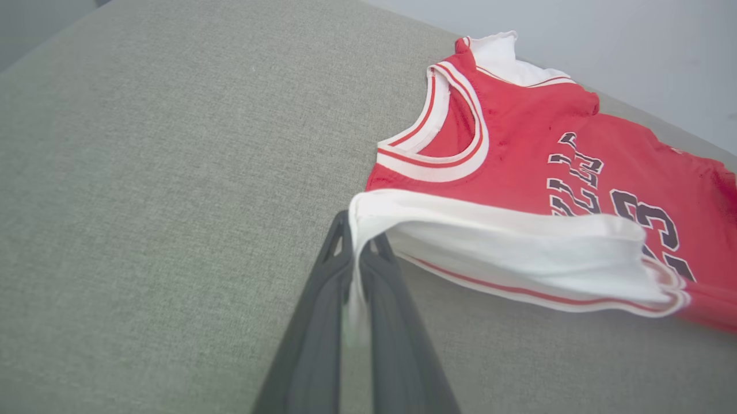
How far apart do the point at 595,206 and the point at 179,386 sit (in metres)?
0.340

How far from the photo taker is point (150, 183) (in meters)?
0.181

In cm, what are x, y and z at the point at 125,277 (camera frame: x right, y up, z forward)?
(-13.6, -4.6, 15.4)

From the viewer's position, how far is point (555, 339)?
192 mm

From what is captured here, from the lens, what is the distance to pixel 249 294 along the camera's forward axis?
0.163 m

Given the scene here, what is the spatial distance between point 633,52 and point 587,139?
421 mm

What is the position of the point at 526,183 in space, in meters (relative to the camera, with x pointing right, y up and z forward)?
(0.140, 0.011, 0.243)

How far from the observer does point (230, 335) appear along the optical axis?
0.151 meters

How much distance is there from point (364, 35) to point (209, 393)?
363mm

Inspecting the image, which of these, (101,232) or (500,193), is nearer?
(101,232)

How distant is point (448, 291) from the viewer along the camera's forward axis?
0.631ft

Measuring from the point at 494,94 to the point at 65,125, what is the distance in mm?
374

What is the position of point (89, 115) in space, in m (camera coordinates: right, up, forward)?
(-0.203, 0.059, 0.198)

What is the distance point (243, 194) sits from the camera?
7.51 inches

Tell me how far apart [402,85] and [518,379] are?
0.268 metres

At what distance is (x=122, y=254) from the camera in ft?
0.523

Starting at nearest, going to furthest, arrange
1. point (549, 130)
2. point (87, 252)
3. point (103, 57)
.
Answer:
point (87, 252), point (103, 57), point (549, 130)

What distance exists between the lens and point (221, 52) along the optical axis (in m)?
0.262

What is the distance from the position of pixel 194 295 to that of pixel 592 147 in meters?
0.399

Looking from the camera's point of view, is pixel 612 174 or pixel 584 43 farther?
pixel 584 43

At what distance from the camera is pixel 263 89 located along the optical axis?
0.802 feet

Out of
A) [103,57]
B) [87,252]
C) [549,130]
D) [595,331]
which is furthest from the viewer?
[549,130]

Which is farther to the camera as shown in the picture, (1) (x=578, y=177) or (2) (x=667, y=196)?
(2) (x=667, y=196)
